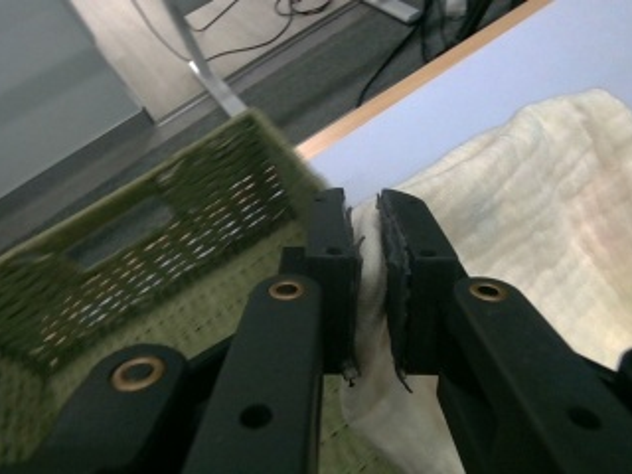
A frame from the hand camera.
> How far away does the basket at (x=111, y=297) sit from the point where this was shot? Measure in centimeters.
35.9 centimeters
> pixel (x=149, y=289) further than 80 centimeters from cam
No
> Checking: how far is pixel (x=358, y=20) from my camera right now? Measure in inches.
68.5 inches
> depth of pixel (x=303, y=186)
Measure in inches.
11.5 inches
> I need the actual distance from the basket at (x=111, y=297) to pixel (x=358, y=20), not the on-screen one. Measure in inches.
67.0 inches
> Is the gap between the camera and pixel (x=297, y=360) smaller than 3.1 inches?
Yes
